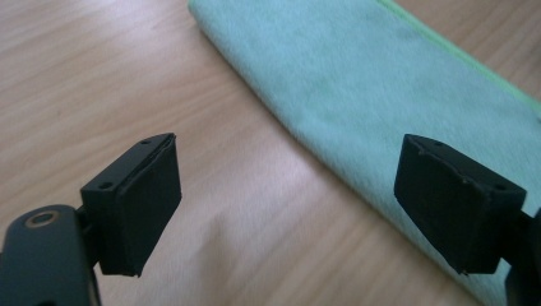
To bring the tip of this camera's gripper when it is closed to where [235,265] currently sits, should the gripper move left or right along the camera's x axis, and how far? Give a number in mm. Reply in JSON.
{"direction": "left", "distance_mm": 26}

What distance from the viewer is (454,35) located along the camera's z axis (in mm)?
199

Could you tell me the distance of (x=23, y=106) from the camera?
167 mm

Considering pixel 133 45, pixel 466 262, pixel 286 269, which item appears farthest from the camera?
pixel 133 45

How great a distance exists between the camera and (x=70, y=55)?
18.7 centimetres

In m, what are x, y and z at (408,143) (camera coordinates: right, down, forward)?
(0.047, -0.003, 0.095)

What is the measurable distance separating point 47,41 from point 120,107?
0.286 ft

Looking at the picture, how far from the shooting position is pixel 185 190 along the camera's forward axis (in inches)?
5.66

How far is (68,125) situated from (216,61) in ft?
0.318

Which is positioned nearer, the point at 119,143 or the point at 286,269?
the point at 286,269

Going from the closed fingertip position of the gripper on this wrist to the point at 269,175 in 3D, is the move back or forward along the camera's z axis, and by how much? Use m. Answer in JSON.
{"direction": "forward", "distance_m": 0.036}

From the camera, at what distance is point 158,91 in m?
0.174

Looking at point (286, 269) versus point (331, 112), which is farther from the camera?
point (331, 112)

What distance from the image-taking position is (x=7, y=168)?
148 millimetres

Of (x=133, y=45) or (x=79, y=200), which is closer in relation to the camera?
(x=79, y=200)

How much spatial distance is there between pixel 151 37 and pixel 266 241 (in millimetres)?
162

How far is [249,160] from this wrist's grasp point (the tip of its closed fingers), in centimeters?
4.6

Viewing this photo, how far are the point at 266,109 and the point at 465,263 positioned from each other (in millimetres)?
123

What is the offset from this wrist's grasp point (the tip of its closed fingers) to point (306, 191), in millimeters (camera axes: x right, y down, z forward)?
(9, 18, 32)

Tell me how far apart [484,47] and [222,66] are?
0.183 m

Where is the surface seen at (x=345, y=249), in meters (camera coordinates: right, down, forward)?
(0.035, 0.045, 0.131)

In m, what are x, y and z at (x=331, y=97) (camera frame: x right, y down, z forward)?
(0.036, -0.033, 0.165)

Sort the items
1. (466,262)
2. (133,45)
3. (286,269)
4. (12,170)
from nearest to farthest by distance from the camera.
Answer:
(466,262), (286,269), (12,170), (133,45)

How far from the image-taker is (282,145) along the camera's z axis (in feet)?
0.512

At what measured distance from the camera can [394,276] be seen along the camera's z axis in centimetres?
12.6

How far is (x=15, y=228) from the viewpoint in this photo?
62 mm

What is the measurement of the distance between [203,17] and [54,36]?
0.109 metres
